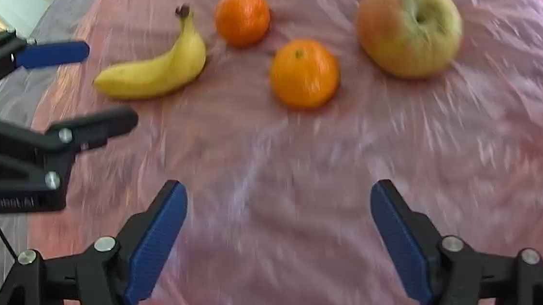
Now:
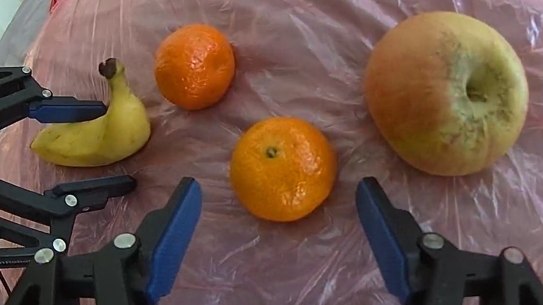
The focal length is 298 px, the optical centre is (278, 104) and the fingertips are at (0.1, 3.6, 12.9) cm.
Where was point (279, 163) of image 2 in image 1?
[303, 61]
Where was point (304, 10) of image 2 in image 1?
out of view
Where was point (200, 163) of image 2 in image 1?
[244, 81]
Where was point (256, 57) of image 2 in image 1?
[284, 14]
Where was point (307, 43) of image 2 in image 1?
[320, 5]
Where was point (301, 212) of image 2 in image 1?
[317, 97]
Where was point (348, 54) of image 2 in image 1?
[346, 12]
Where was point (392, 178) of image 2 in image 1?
[376, 83]
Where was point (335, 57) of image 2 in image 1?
[338, 13]
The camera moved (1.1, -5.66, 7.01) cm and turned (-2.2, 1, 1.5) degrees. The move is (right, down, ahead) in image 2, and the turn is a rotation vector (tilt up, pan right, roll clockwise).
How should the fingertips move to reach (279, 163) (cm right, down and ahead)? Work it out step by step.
In image 1: (303, 61)
Lens distortion: small
Without the rotation = (303, 61) rotated by (2.2, -1, -1.5) degrees = (297, 49)
Parallax in y = 49 − 163 = -114 px
Pixels from centre = 49 − 104 = -55 px
Depth = (focal length × move down − pixels from centre × move ahead) ÷ parallax = (298 × (-5.66) − (-55) × 7.01) ÷ (-114) = (-1686.68 − (-385.55)) ÷ (-114) = -1301.13 ÷ (-114) = 11.4 cm
Right of the camera = (x − centre x) × depth ÷ focal length = (279 − 278) × 11.4 ÷ 298 = 0.0 cm
Down from the camera = (y − centre y) × depth ÷ focal length = (163 − 104) × 11.4 ÷ 298 = 2.3 cm
Offset = (right, down, depth) − fingertips = (0.0, 2.3, 11.4) − (0.1, 3.6, 12.9) = (-0.1, -1.3, -1.5) cm
Between the fingers? maybe
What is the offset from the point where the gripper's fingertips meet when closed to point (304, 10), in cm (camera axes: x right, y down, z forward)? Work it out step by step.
In image 1: out of view, so can't triangulate
Depth by eye ≈ 15.7 cm
Right of the camera ≈ 1.4 cm
Down from the camera ≈ -5.1 cm
Offset = (right, down, depth) − fingertips = (1.4, -5.1, 15.7) − (0.1, 3.6, 12.9) = (1.3, -8.7, 2.8) cm
Between the fingers? no
